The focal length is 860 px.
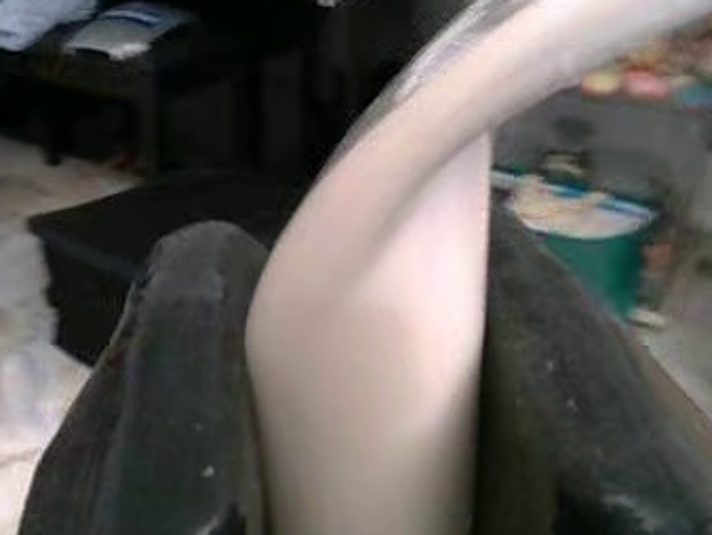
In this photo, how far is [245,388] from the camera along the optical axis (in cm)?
6.7

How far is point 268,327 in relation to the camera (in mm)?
67

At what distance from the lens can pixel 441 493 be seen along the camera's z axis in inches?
2.89

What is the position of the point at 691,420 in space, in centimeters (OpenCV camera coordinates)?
(2.4, 1.1, 6.6)

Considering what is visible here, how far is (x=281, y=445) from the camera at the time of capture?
0.230ft

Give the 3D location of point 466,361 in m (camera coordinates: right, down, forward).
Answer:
(0.009, 0.008, 0.071)

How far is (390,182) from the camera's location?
0.062 m

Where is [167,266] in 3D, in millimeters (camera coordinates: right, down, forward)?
(-18, 0, 79)

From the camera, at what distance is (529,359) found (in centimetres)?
6.9

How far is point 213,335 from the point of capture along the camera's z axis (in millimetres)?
67

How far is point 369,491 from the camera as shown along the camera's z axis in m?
0.070

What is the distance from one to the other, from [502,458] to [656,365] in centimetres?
1.6

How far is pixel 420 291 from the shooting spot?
68mm
